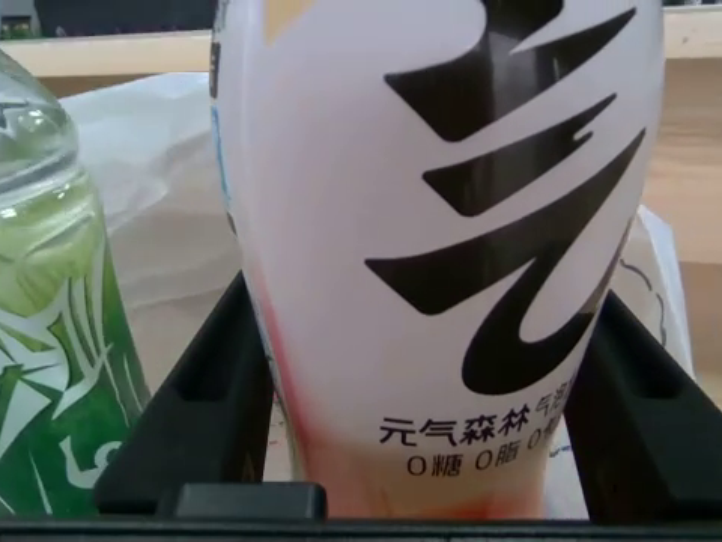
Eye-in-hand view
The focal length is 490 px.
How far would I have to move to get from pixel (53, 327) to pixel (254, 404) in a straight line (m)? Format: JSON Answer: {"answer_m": 0.066}
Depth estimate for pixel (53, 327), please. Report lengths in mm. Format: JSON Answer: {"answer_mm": 121}
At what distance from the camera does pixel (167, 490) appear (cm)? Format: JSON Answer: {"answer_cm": 6.5}
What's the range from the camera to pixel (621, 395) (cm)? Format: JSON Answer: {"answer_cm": 7.9}
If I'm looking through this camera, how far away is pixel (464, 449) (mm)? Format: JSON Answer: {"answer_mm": 77}
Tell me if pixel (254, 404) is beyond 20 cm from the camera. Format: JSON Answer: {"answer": false}
